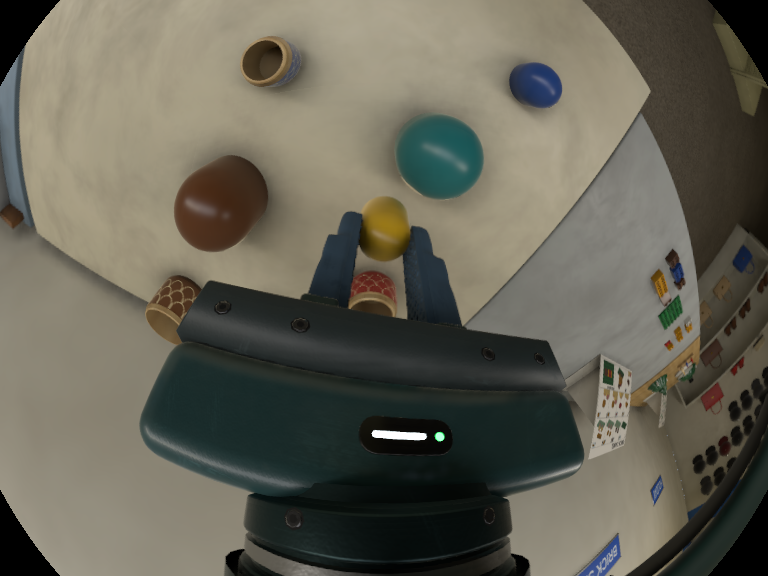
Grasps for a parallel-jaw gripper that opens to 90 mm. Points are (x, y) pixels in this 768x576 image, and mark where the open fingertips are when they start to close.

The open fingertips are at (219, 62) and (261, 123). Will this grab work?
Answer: No

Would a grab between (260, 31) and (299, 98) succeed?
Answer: Yes

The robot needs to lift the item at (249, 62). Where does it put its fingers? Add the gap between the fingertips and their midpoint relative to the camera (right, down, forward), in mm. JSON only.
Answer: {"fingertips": [[265, 98], [292, 30]], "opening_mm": 66, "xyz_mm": [-87, -185, 147]}

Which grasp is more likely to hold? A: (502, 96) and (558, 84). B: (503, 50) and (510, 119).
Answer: A

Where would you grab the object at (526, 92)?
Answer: [[525, 51], [533, 118]]

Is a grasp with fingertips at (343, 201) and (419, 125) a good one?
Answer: No

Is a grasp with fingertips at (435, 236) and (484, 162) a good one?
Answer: No

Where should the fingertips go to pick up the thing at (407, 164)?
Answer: [[396, 189], [482, 122]]

